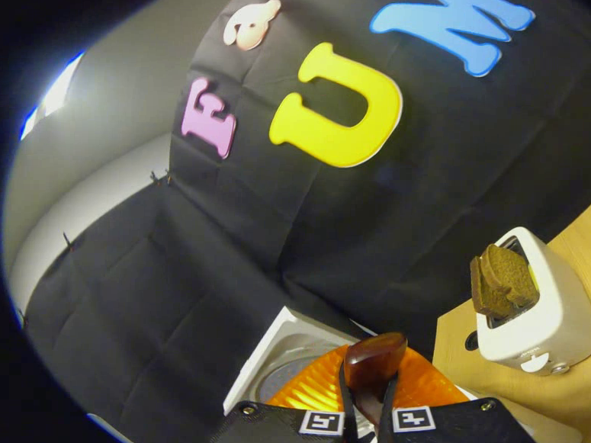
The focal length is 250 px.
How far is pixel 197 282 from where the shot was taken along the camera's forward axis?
0.784 m

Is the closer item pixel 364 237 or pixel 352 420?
pixel 352 420

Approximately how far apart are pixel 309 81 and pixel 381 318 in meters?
0.799

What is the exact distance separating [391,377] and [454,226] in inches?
19.55

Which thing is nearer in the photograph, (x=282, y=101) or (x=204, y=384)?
(x=282, y=101)

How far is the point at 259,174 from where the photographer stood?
70.2 cm

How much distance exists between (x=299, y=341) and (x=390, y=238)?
1.350ft

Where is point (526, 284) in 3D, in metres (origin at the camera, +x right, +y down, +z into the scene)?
(0.261, 0.081, 0.177)

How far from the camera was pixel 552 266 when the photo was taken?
0.558 feet

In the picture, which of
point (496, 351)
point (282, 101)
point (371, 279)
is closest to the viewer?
point (496, 351)

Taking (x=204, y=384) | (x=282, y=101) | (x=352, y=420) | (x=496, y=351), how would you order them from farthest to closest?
(x=204, y=384), (x=282, y=101), (x=496, y=351), (x=352, y=420)

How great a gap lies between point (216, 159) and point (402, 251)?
65.1 centimetres

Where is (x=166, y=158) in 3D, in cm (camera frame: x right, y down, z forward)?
(-55.6, -29.6, 88.0)

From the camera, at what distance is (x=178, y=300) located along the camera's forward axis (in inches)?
32.20

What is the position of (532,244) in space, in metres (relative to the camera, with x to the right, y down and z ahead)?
(0.314, 0.029, 0.211)

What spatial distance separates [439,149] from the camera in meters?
0.412

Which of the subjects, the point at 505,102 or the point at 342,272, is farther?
the point at 342,272

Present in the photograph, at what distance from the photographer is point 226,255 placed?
0.744 metres

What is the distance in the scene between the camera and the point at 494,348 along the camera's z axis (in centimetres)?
18.0

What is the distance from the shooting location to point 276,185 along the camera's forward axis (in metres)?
0.685

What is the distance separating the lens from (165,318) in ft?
2.781

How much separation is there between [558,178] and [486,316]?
372 millimetres
